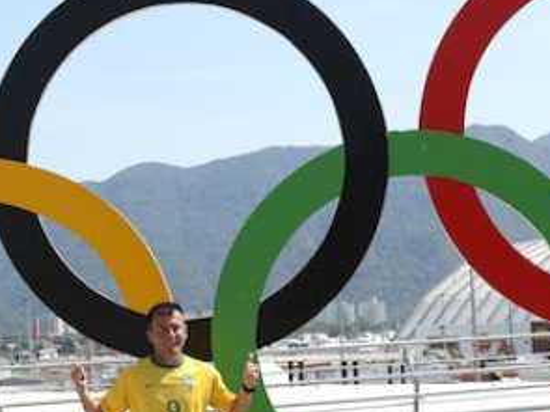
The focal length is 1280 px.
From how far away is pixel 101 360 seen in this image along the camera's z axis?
29.5ft

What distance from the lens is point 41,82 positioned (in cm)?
766

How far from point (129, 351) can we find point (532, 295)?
8.01 feet

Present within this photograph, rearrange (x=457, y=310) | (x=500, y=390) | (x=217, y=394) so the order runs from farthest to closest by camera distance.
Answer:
(x=457, y=310) > (x=500, y=390) > (x=217, y=394)

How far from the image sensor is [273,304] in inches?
305

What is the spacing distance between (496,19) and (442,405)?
18370 millimetres

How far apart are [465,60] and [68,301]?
282 cm

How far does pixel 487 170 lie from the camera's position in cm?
785

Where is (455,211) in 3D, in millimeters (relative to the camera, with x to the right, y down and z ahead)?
(1108, 37, 7950)

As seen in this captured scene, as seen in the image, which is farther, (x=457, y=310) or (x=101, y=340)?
(x=457, y=310)

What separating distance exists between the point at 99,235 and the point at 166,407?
157cm

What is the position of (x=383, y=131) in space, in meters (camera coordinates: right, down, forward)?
(0.65, -0.45, 7.82)

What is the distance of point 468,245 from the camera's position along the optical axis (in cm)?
789

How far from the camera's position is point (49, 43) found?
25.2 feet

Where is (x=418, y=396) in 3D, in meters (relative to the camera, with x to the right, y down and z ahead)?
(1.08, 1.44, 9.69)

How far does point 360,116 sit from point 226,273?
1254 mm

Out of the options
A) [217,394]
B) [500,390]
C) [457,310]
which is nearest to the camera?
[217,394]

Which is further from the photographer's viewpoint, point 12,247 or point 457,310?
point 457,310

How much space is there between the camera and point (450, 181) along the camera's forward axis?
26.1 ft

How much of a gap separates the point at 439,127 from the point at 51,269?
252cm

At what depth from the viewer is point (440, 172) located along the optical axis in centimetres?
783

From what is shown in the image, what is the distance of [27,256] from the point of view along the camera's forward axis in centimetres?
768
